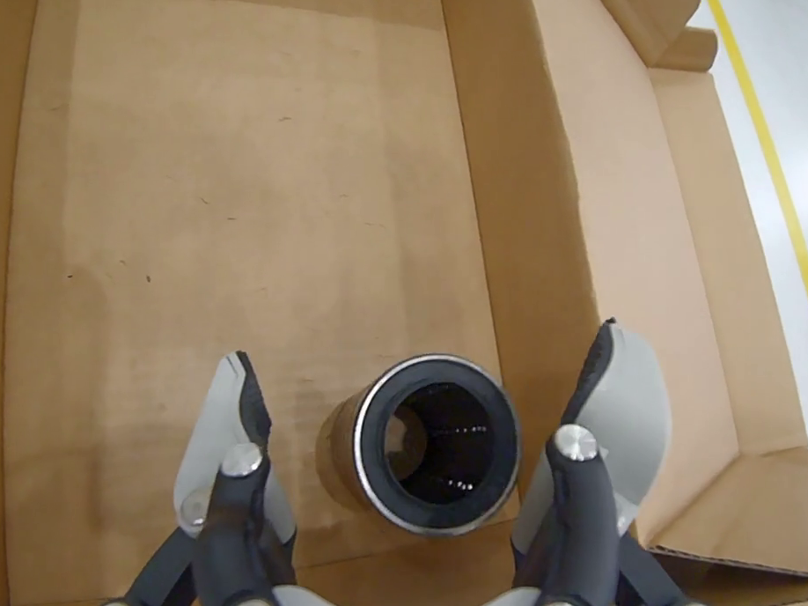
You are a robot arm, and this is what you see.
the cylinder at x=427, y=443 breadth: 2 inches
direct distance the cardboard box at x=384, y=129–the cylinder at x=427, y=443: 6 inches
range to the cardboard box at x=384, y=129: 8 inches
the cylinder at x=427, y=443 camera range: 7 inches
